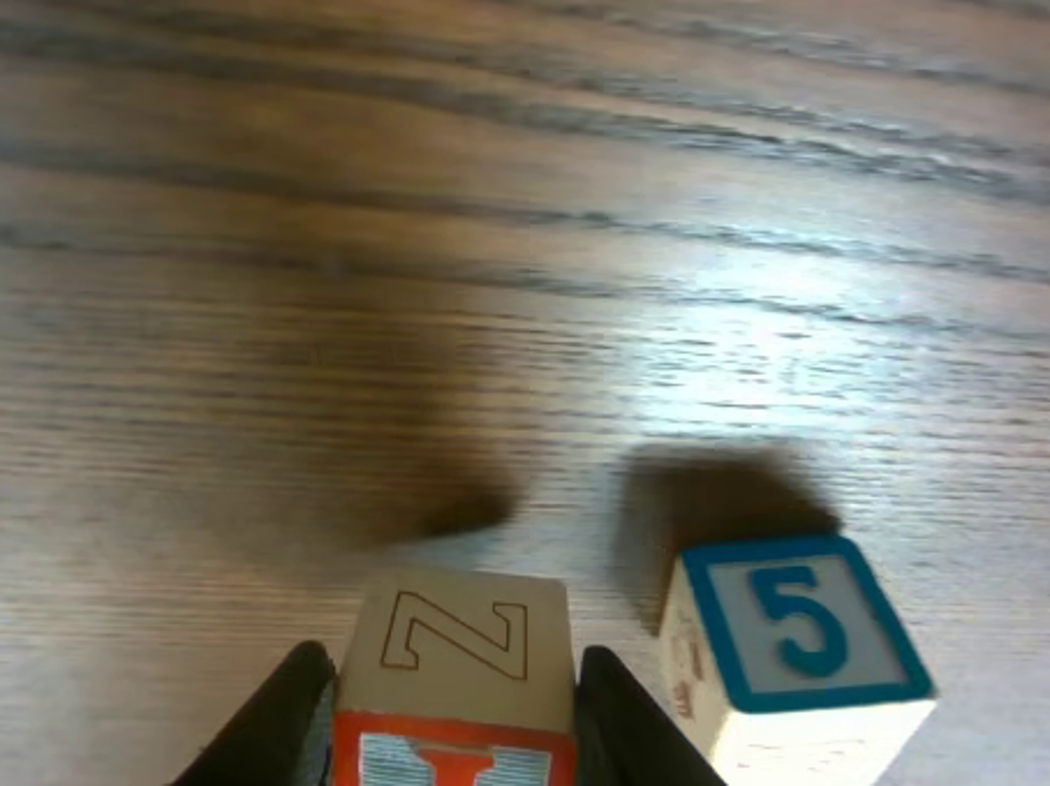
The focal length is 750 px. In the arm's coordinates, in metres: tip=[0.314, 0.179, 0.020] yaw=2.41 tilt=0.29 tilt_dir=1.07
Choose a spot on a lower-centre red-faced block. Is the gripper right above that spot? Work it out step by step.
Lower-centre red-faced block: at (452, 722)
Spot straight below the gripper: (447, 684)
Offset right in the image: about 0.000 m
Offset up in the image: about 0.009 m (measured parallel to the ground, though from here the point appears below the landing spot)
Image right, in the arm's axes = (cos(yaw), sin(yaw)) = (cos(2.41), sin(2.41)) = (-0.744, 0.668)
Image up, in the arm's axes = (-sin(yaw), cos(yaw)) = (-0.668, -0.744)
Move = offset right * image right + offset up * image up = 0.000 * (-0.744, 0.668) + 0.009 * (-0.668, -0.744) = (-0.006, -0.007) m
Target = tip + move = (0.314, 0.179) + (-0.006, -0.007) = (0.308, 0.172) m
Distance to move = sqrt((-0.006)^2 + (-0.007)^2) = 0.009 m
Lined up (within 0.02 m)? 0.009 < 0.02, so yes
